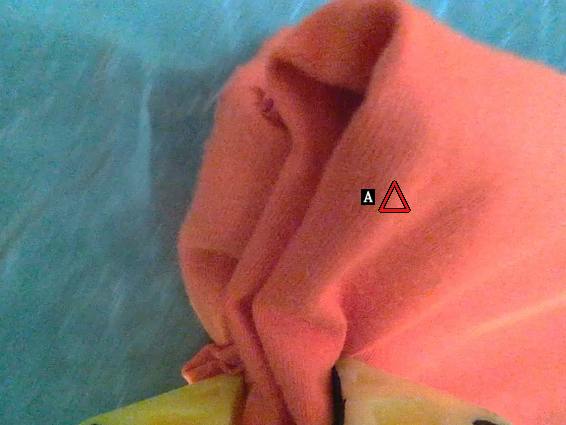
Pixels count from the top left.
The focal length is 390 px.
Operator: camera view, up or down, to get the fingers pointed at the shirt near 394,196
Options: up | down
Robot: up
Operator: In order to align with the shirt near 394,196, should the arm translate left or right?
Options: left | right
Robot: right
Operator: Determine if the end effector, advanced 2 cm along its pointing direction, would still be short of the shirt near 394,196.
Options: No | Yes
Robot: No
